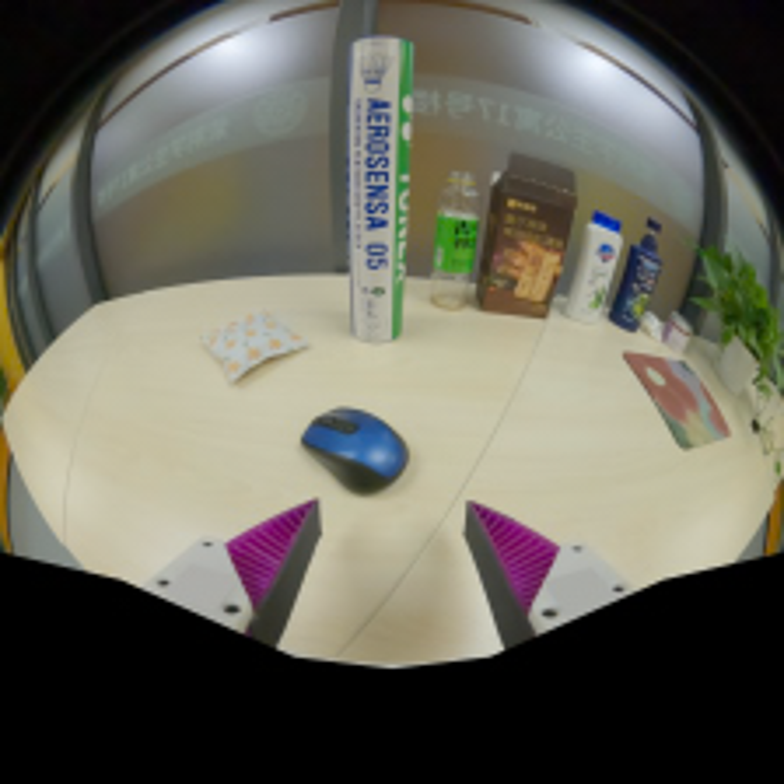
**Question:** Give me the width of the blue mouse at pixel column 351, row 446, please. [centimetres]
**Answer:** Roughly 5.4 cm.

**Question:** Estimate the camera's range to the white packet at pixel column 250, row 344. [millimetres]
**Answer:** Roughly 330 mm.

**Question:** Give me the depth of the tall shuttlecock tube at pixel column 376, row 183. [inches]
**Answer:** Roughly 9.8 in.

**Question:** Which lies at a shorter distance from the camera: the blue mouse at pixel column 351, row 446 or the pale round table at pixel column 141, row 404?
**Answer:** The blue mouse.

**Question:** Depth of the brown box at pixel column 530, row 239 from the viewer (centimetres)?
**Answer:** Roughly 36.2 cm.

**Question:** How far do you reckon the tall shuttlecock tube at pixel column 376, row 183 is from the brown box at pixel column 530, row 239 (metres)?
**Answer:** Roughly 0.239 m.

